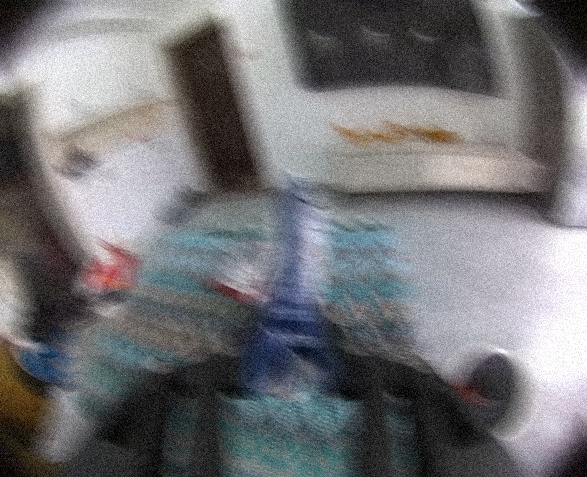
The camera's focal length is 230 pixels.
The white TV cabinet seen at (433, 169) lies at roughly 1.195 m from the camera.
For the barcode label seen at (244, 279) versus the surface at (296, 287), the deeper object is the barcode label seen at (244, 279).
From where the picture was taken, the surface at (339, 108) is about 1.325 m away.
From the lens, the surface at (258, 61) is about 1.219 m away.
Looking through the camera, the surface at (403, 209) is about 1.324 m away.
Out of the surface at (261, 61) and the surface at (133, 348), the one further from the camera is the surface at (261, 61).
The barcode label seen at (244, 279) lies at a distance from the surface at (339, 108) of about 1.466 m.
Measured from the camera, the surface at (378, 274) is 0.353 m away.
